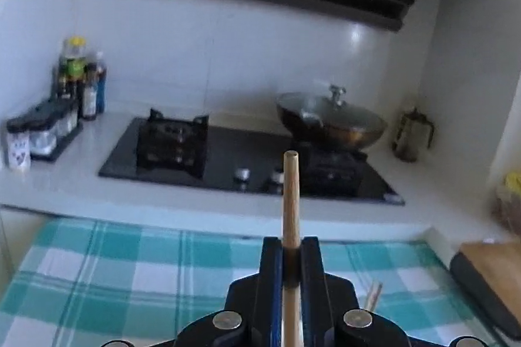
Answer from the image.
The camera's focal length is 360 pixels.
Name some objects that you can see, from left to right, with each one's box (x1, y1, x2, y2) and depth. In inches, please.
glass seasoning jar: [5, 117, 31, 171], 24.0 in
glass seasoning jar: [28, 111, 58, 157], 27.0 in
glass seasoning jar: [49, 99, 72, 140], 30.9 in
glass seasoning jar: [81, 62, 98, 121], 39.0 in
black gas stove: [99, 110, 404, 205], 34.2 in
metal kettle: [392, 107, 435, 163], 48.8 in

